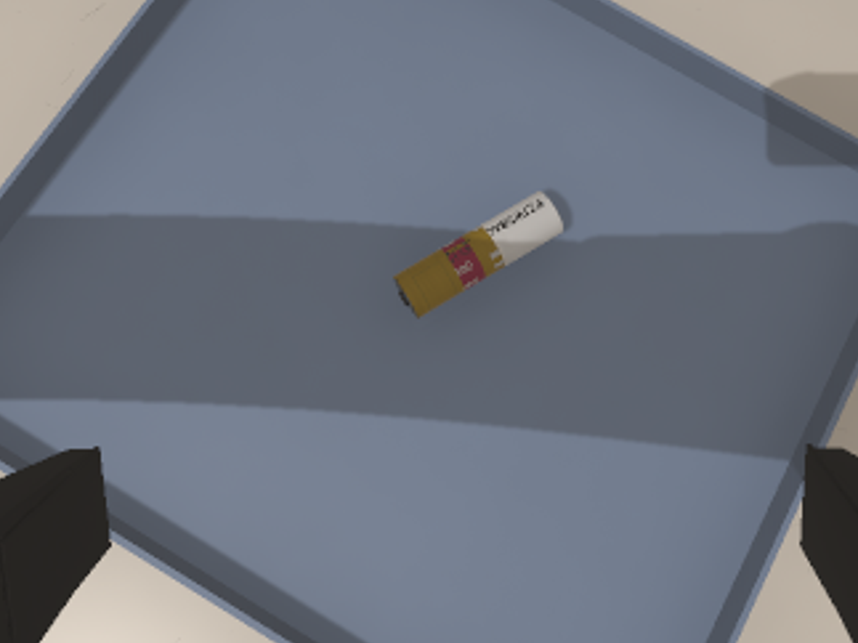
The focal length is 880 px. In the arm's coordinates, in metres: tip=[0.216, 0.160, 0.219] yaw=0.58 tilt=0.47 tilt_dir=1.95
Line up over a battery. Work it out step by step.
Battery: pixel (479, 253)
Spot straight below the gripper: (435, 468)
Gap right in the image ≈ 0.015 m
Gap up in the image ≈ 0.078 m
Image right, in the arm's axes = (cos(yaw), sin(yaw)) = (cos(0.58), sin(0.58)) = (0.836, 0.548)
Image up, in the arm's axes = (-sin(yaw), cos(yaw)) = (-0.548, 0.836)
Move = gap right * image right + gap up * image up = 0.015 * (0.836, 0.548) + 0.078 * (-0.548, 0.836) = (-0.030, 0.073) m
Target = tip + move = (0.216, 0.160) + (-0.030, 0.073) = (0.186, 0.233) m
Distance to move = sqrt((-0.030)^2 + 0.073^2) = 0.079 m
Already lined up (within 0.02 m)? 0.079 >= 0.02, so no
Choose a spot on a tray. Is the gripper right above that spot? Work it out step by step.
Tray: pixel (476, 442)
Spot straight below the gripper: (435, 468)
Gap right in the image ≈ 0.015 m
Gap up in the image ≈ 0.010 m
Image right, in the arm's axes = (cos(yaw), sin(yaw)) = (cos(0.58), sin(0.58)) = (0.836, 0.548)
Image up, in the arm's axes = (-sin(yaw), cos(yaw)) = (-0.548, 0.836)
Move = gap right * image right + gap up * image up = 0.015 * (0.836, 0.548) + 0.010 * (-0.548, 0.836) = (0.007, 0.017) m
Target = tip + move = (0.216, 0.160) + (0.007, 0.017) = (0.223, 0.177) m
Distance to move = sqrt(0.007^2 + 0.017^2) = 0.018 m
Lined up (within 0.02 m)? 0.018 < 0.02, so yes
